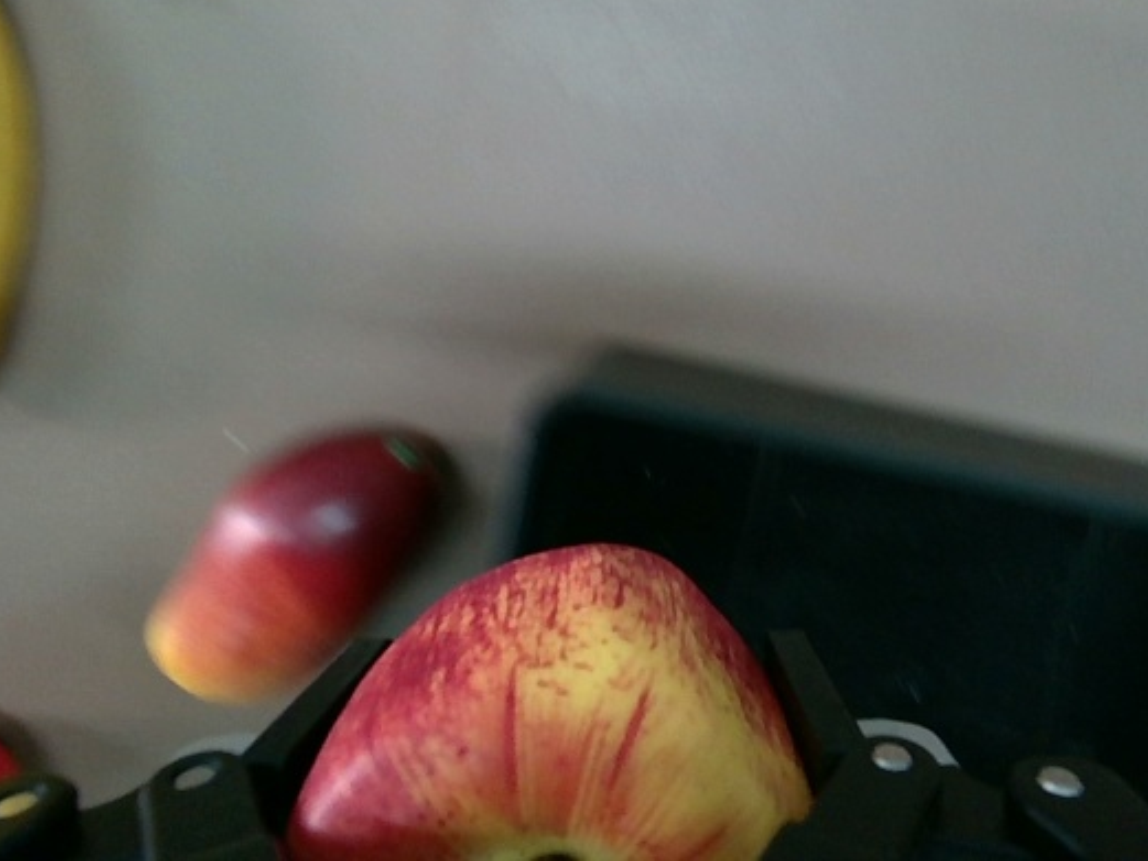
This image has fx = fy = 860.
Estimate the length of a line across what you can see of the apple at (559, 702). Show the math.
Physical span ≈ 6.1 cm
Edges: (349, 702), (776, 702)
Span in the image = 776 - 349 = 427 px
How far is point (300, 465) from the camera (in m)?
0.289
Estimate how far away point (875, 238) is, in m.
0.302
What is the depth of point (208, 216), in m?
0.304
